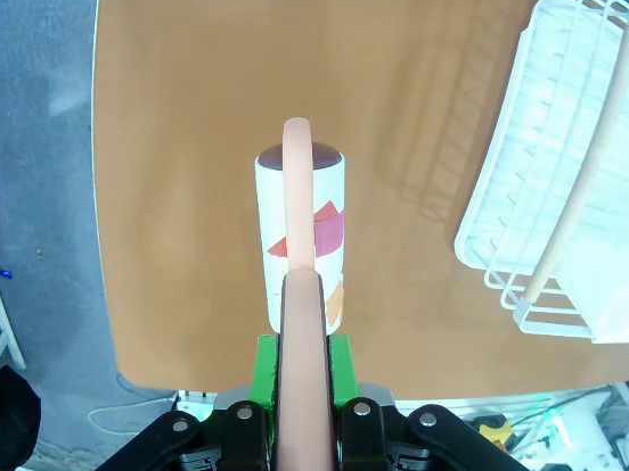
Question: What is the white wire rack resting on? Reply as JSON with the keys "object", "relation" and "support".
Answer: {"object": "white wire rack", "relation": "on", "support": "brown table"}

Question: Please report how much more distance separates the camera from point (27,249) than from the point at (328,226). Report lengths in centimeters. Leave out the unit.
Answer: 105.3

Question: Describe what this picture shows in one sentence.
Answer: A gripper with green and black parts is over a brown table, with a white cylindrical object with colourful shapes in front of it and a white wire rack off to the right.

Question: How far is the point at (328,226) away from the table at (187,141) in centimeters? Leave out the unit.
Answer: 22.2

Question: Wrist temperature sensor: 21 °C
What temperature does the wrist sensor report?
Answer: 21 °C

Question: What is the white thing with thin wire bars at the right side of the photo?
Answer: It is a wire rack that looks like a dish rack.

